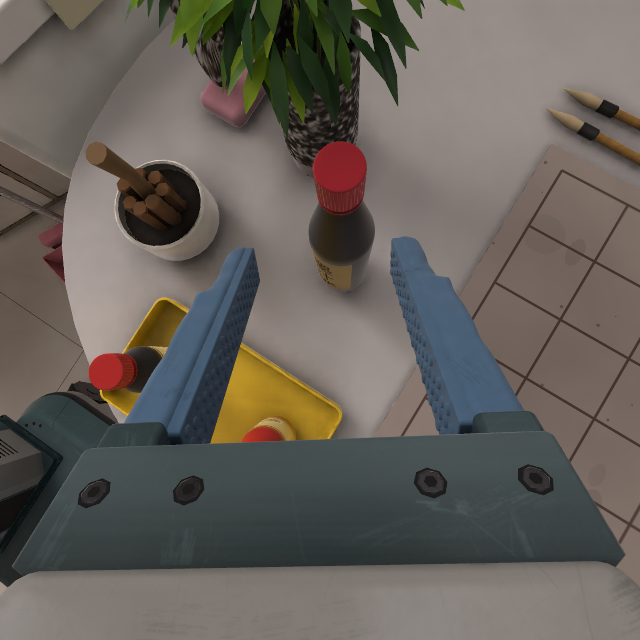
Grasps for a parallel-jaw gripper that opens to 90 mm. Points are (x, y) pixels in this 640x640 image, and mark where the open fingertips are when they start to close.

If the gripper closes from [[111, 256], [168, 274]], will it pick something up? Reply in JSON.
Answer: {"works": false, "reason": "misses"}

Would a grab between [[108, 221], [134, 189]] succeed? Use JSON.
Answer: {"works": false, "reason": "finger_hits_object"}

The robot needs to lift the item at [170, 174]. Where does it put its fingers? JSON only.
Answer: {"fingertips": [[104, 191], [136, 154]]}

